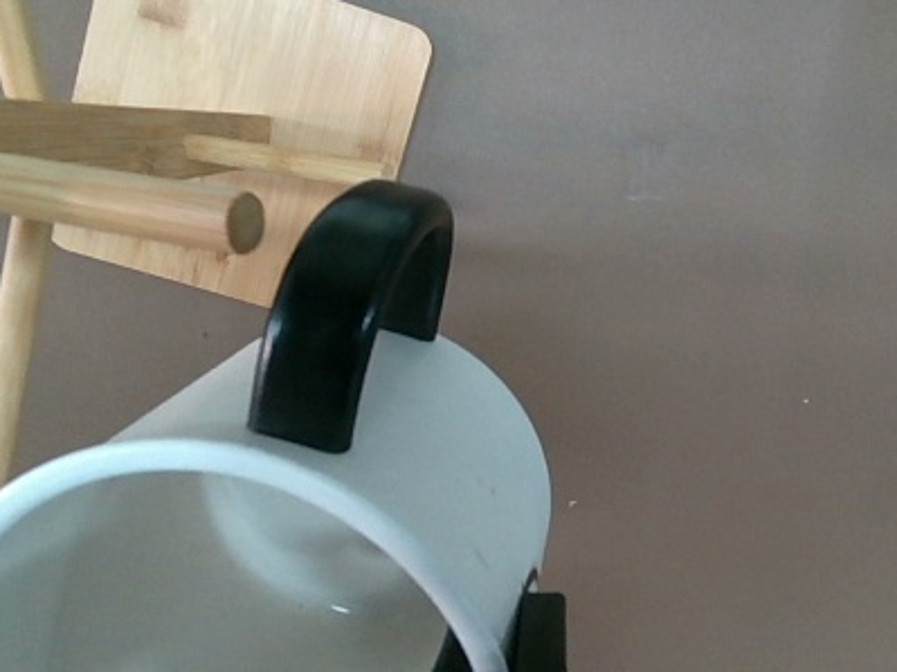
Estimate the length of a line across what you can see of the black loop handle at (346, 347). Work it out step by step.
Actual span ≈ 4.4 cm
Opposite edges: (317, 450), (393, 182)
Span in the image = sqrt((393 - 317)^2 + (450 - 182)^2) = 279 px
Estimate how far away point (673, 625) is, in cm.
52.3
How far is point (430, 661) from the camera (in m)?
0.213
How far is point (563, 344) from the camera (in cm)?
48.1
